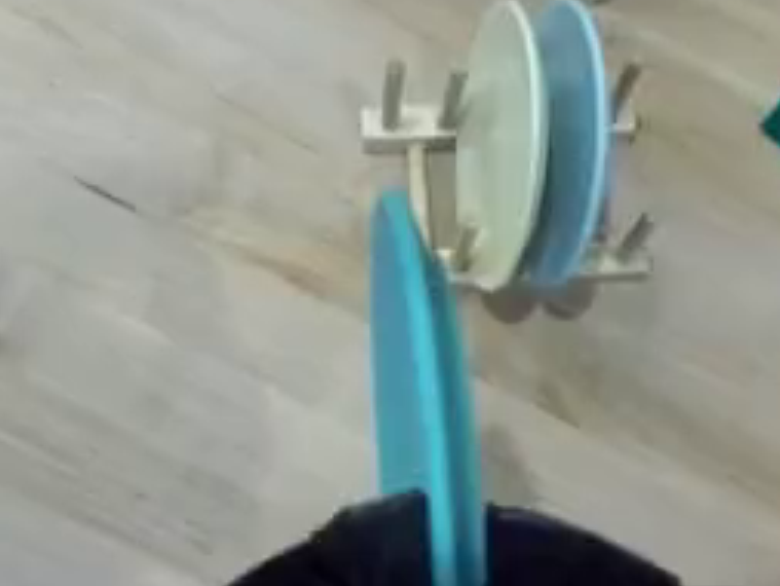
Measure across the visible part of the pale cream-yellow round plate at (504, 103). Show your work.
True size ≈ 11.1 cm
Edge pixels: (499, 288), (506, 2)
Apparent size = √((506 − 499)² + (288 − 2)²) = 286 px
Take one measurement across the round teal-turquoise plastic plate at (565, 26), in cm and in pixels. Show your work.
True size ≈ 10.6 cm
Edge pixels: (563, 286), (577, 2)
Apparent size = √((577 − 563)² + (286 − 2)²) = 284 px
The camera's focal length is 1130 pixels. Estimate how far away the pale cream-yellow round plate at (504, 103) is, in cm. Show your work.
Distance from the camera = focal length × true size ÷ apparent size = 1130 × 11.1 ÷ 286 = 43.9 cm
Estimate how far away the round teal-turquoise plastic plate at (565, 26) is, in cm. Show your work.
Distance from the camera = focal length × true size ÷ apparent size = 1130 × 10.6 ÷ 284 = 42.2 cm
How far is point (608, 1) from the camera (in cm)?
54.3
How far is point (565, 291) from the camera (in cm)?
52.0
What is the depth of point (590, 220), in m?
0.423
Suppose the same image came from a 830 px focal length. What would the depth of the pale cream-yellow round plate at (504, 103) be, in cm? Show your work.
Distance from the camera = focal length × true size ÷ apparent size = 830 × 11.1 ÷ 286 = 32.2 cm
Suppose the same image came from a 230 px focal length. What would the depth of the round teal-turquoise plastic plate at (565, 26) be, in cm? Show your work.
Distance from the camera = focal length × true size ÷ apparent size = 230 × 10.6 ÷ 284 = 8.6 cm
